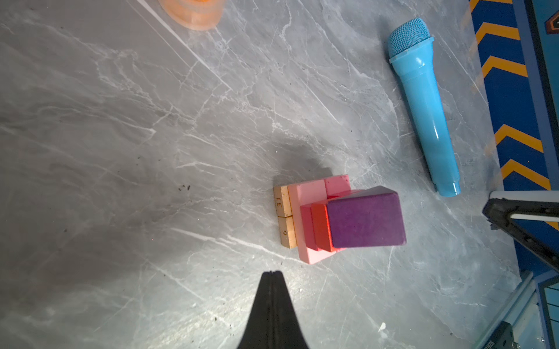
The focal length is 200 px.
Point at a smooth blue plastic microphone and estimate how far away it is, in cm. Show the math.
Pixel: (423, 106)
Opposite edges: (406, 22), (438, 192)
Span in pixels = √((438 − 406)² + (192 − 22)²) = 173 px
Real span ≈ 22.6 cm
Distance from the camera = focal length × real span / span in pixels = 200 × 22.6 / 173 = 26.1 cm
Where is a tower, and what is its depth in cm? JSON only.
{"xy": [332, 217], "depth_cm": 12.5}
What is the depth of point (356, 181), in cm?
22.9
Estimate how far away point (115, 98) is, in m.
0.132
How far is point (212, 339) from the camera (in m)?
0.145
